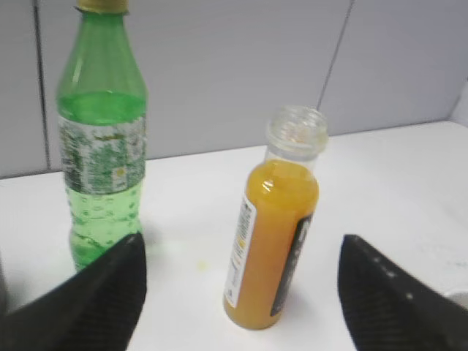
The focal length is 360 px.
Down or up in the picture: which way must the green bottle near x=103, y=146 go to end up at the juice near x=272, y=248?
down

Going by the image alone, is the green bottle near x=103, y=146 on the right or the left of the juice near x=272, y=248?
left

